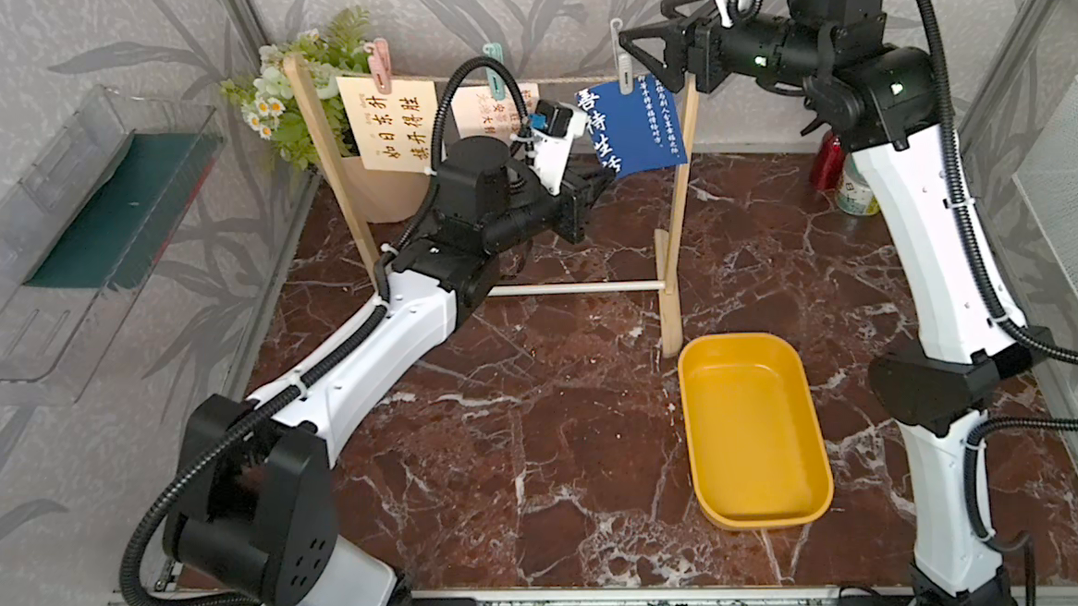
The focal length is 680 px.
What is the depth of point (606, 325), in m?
1.004
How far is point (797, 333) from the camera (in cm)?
99.4
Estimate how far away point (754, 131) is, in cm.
125.0
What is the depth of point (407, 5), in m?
1.045
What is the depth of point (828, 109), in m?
0.524
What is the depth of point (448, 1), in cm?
104.1
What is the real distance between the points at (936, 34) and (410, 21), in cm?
80.1
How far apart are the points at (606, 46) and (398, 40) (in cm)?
33.4
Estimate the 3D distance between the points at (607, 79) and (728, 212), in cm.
51.8
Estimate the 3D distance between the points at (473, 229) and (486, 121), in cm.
15.5
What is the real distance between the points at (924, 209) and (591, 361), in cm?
56.8
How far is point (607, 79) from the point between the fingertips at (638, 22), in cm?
6.5
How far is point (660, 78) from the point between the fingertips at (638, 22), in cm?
8.1
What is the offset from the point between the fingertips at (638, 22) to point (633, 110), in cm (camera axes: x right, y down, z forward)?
-0.2, 7.8, 5.9
